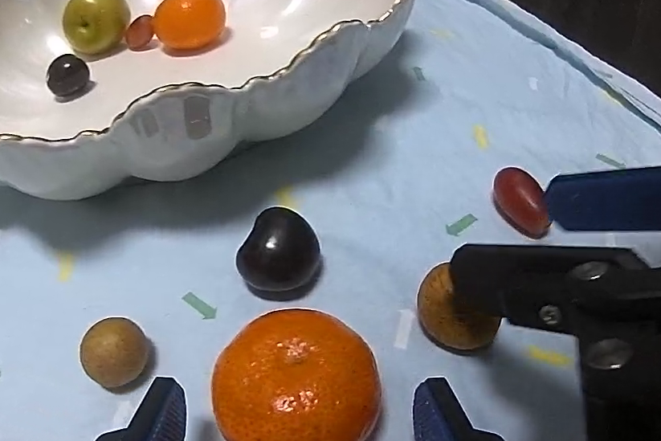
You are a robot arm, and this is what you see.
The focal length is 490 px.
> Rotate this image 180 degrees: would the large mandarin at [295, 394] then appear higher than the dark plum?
yes
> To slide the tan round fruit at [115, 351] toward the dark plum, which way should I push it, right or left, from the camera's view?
right
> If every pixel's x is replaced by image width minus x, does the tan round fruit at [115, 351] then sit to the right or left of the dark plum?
right
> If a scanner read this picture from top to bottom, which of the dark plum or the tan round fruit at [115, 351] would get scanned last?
the tan round fruit
